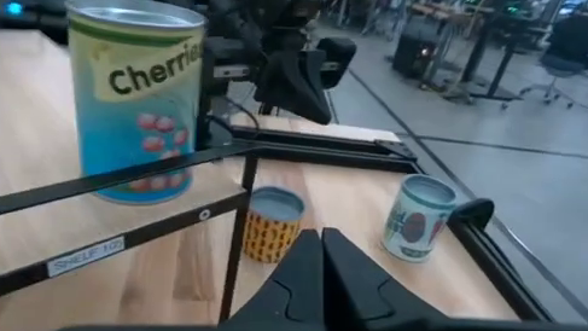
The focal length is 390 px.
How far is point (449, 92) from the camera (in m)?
4.542
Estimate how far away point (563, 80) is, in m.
4.779
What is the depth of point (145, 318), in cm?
33.2
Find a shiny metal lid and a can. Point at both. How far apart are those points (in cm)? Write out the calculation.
Shiny metal lid: at (139, 10), depth ≈ 20.8 cm
Can: at (135, 38), depth ≈ 17.5 cm
Offset across the image ≈ 2.9 cm
Depth offset = 20.8 − 17.5 = 3.3 cm
Total distance = √(offset across the image² + depth offset²) = √(2.9² + 3.3²) = 4.4 cm
